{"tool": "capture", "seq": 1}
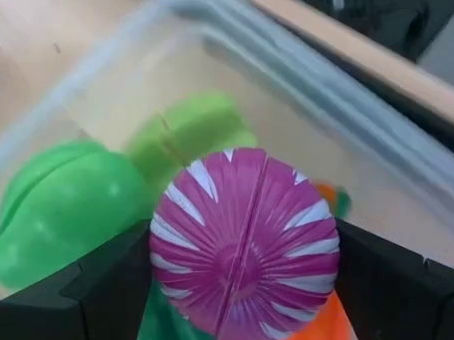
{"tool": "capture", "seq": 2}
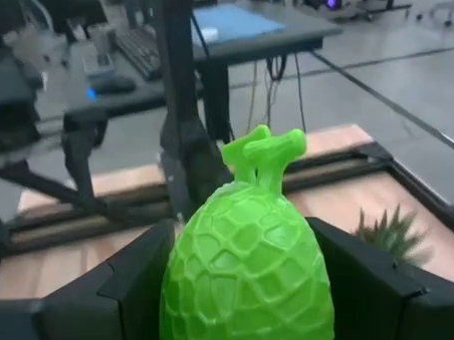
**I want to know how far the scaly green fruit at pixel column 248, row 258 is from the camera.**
7.1 centimetres

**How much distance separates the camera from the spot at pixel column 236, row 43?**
87.8 centimetres

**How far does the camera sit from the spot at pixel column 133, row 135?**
221.9 centimetres

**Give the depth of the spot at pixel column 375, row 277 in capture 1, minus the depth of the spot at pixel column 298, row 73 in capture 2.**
-308.2 centimetres

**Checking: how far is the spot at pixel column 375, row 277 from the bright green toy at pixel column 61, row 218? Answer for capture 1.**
9.2 centimetres

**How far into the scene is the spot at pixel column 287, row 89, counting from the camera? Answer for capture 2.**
289.9 centimetres

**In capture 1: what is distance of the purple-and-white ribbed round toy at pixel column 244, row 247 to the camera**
8.4 centimetres

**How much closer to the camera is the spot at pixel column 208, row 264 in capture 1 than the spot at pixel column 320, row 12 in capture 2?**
425.5 centimetres

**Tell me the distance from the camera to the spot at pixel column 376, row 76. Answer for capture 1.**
15.7 centimetres

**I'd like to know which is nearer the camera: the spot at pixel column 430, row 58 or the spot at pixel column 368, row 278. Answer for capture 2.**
the spot at pixel column 368, row 278

